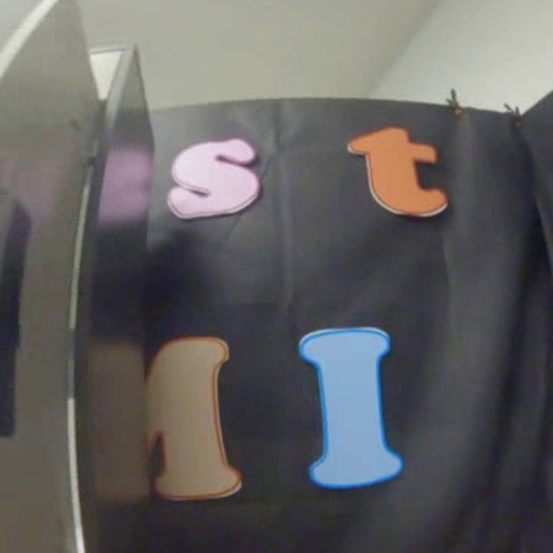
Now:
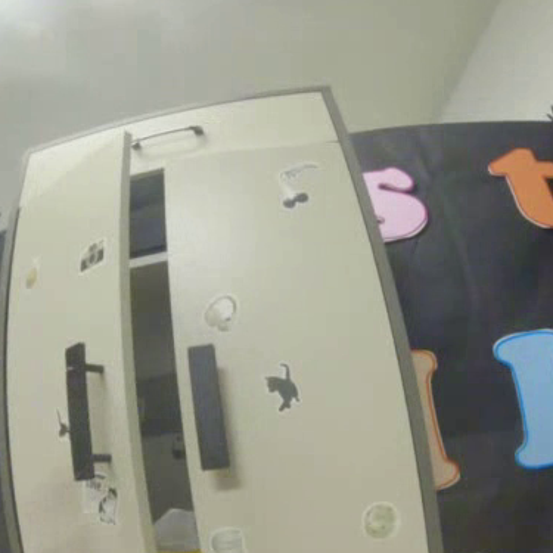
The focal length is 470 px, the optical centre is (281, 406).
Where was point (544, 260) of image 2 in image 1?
[389, 250]
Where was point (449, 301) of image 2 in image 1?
[259, 286]
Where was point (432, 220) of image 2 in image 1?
[263, 196]
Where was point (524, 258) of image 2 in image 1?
[363, 246]
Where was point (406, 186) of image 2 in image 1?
[246, 159]
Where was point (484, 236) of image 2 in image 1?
[321, 218]
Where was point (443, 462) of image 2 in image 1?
[215, 468]
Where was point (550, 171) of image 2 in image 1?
[424, 154]
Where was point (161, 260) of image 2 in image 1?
out of view
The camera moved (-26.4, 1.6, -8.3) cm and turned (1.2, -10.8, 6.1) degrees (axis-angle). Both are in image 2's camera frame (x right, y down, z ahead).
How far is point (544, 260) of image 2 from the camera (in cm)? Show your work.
Same point in image 1: (389, 250)
Lens distortion: too large to triangulate
Estimated depth ≈ 89.5 cm
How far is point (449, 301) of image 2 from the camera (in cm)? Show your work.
Same point in image 1: (259, 286)
Lens distortion: too large to triangulate
Estimated depth ≈ 92.5 cm
